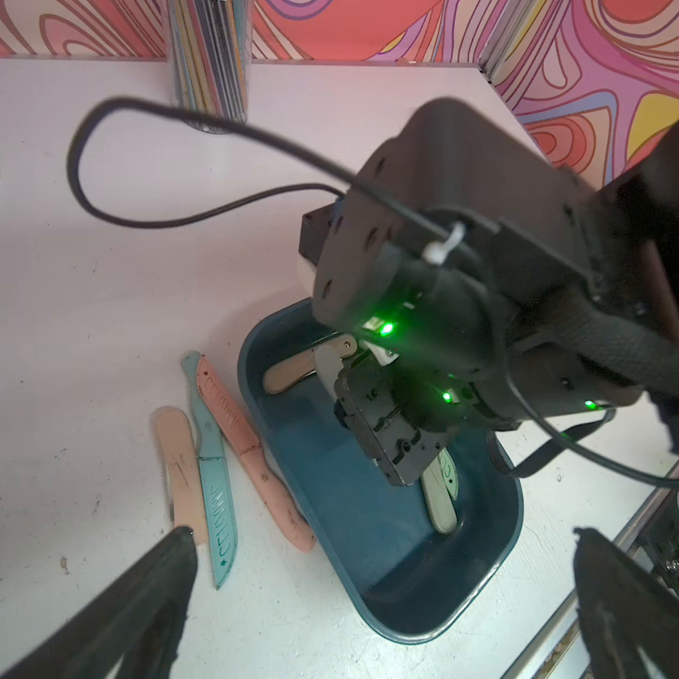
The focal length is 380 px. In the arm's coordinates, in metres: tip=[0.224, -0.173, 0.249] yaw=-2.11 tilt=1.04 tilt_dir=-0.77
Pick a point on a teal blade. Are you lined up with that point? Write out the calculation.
Teal blade: at (210, 456)
Spot straight below the gripper: (267, 564)
Gap right in the picture ≈ -0.053 m
Gap up in the picture ≈ 0.067 m
Picture right, in the arm's axes = (cos(yaw), sin(yaw)) = (cos(-2.11), sin(-2.11)) = (-0.513, -0.858)
Picture up, in the arm's axes = (-sin(yaw), cos(yaw)) = (0.858, -0.513)
Move = gap right * picture right + gap up * picture up = -0.053 * (-0.513, -0.858) + 0.067 * (0.858, -0.513) = (0.085, 0.011) m
Goal = tip + move = (0.224, -0.173) + (0.085, 0.011) = (0.309, -0.162) m
Length of the move = sqrt(0.085^2 + 0.011^2) = 0.086 m
Lined up (within 0.02 m)? 0.086 >= 0.02, so no
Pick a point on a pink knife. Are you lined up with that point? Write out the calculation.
Pink knife: at (217, 399)
Spot straight below the gripper: (267, 564)
Gap right in the picture ≈ -0.055 m
Gap up in the picture ≈ 0.107 m
Picture right, in the arm's axes = (cos(yaw), sin(yaw)) = (cos(-2.11), sin(-2.11)) = (-0.513, -0.858)
Picture up, in the arm's axes = (-sin(yaw), cos(yaw)) = (0.858, -0.513)
Move = gap right * picture right + gap up * picture up = -0.055 * (-0.513, -0.858) + 0.107 * (0.858, -0.513) = (0.120, -0.008) m
Goal = tip + move = (0.224, -0.173) + (0.120, -0.008) = (0.344, -0.181) m
Length of the move = sqrt(0.120^2 + (-0.008)^2) = 0.120 m
Lined up (within 0.02 m)? 0.120 >= 0.02, so no
